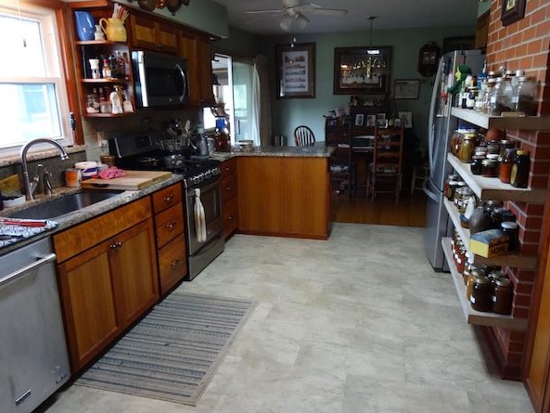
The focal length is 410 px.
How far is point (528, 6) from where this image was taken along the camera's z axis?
1.93 meters

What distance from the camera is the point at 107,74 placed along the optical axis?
2.77 m

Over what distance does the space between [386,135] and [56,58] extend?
13.2 ft

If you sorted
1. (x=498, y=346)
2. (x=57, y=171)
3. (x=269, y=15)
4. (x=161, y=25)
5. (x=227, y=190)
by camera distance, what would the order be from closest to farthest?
(x=498, y=346) < (x=57, y=171) < (x=161, y=25) < (x=227, y=190) < (x=269, y=15)

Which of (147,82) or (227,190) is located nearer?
(147,82)

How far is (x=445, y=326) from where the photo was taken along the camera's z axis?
102 inches

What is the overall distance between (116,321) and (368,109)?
5050 millimetres

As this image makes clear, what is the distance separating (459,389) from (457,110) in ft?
5.08

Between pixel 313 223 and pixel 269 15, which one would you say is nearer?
pixel 313 223

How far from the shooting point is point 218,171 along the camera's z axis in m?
3.64

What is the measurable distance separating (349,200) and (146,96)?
3.43 m

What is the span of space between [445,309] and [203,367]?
164 centimetres

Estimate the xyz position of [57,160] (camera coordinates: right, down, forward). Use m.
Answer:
(-1.40, -0.30, 2.64)

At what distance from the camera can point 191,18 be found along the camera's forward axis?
3606 mm

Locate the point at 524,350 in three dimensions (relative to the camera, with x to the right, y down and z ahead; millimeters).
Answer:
(1220, 703, 2031)

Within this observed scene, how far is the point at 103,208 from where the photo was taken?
2.17 m

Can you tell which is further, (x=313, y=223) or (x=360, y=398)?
(x=313, y=223)

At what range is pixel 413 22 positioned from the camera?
18.9ft

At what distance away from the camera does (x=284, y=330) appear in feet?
8.39

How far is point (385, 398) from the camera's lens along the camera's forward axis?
197 centimetres

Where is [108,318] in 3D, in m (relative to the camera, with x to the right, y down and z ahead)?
(-0.93, 0.62, 2.29)

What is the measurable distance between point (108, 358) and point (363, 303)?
1.66 metres

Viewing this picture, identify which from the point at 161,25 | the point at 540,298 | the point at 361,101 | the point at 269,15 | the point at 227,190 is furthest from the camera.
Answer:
the point at 361,101
